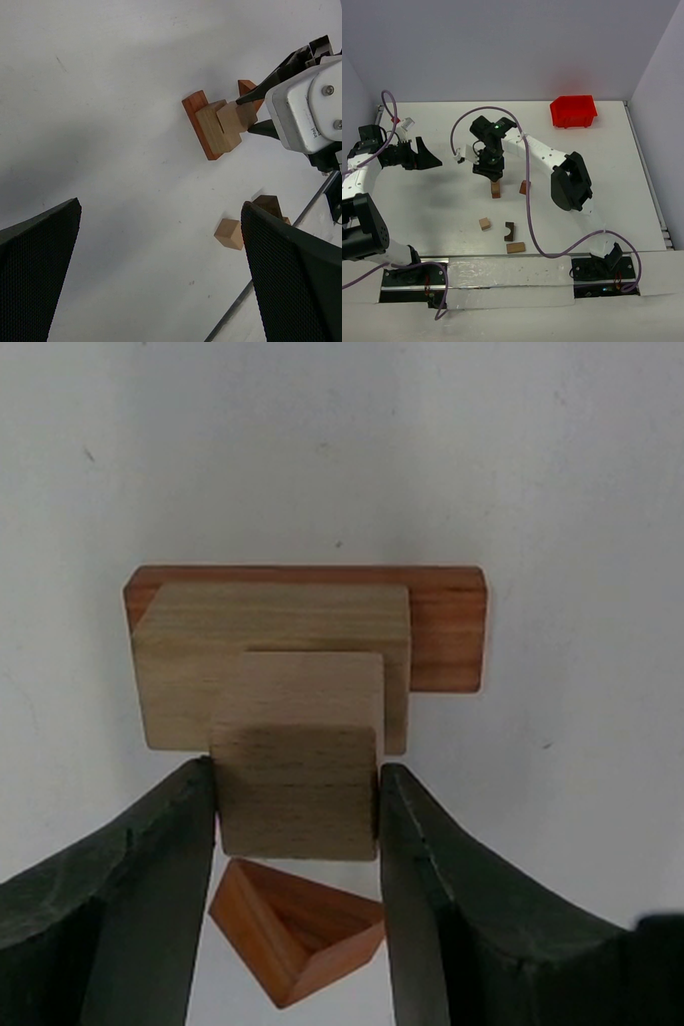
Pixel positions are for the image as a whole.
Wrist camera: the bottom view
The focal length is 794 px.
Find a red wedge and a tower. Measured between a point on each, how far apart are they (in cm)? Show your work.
Red wedge: pixel (298, 928), depth ≈ 24.4 cm
Tower: pixel (268, 652), depth ≈ 16.2 cm
Offset in the image plane ≈ 8.2 cm
Depth offset = 24.4 - 16.2 = 8.2 cm
Distance = sqrt(offset in the image plane^2 + depth offset^2) = sqrt(8.2^2 + 8.2^2) = 11.6 cm
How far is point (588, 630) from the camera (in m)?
0.207
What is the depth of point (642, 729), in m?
0.221
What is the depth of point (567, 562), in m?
0.198
